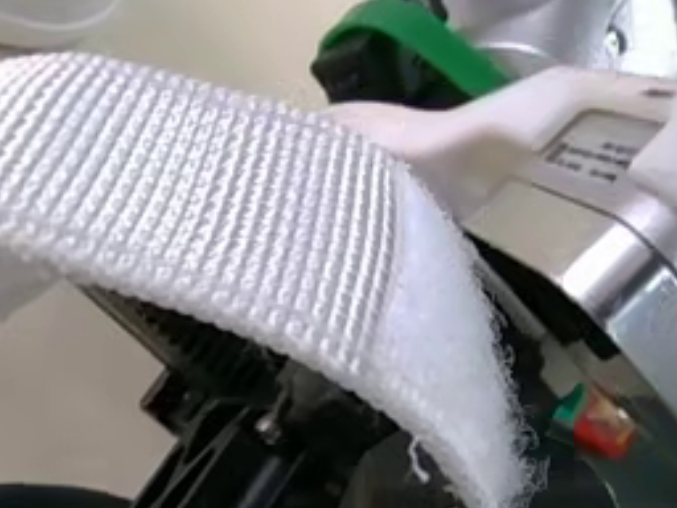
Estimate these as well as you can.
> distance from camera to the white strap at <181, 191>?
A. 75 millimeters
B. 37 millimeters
A
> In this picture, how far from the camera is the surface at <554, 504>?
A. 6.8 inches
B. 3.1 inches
B
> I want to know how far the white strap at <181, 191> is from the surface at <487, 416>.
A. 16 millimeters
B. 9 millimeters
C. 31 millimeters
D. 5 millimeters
C
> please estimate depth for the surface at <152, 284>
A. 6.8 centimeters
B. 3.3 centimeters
A
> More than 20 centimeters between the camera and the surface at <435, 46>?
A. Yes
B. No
B
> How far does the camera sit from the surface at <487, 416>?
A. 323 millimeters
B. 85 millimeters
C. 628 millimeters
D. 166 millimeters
B
